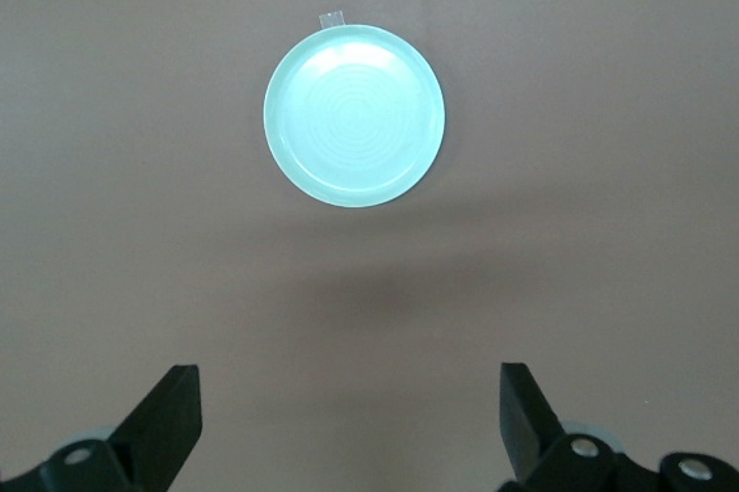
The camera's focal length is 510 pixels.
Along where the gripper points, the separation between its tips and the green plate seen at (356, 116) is 0.38 metres.
